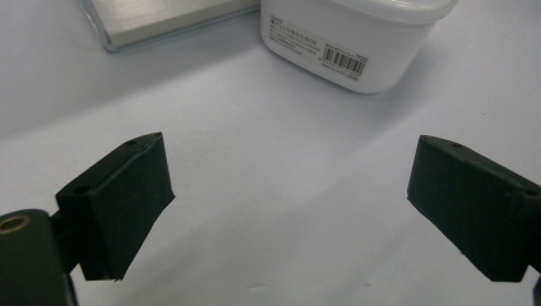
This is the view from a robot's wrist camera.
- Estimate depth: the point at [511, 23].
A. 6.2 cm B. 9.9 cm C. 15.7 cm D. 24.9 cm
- D
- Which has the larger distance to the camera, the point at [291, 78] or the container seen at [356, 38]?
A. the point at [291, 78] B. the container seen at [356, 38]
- A
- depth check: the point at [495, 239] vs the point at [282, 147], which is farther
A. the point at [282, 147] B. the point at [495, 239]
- A
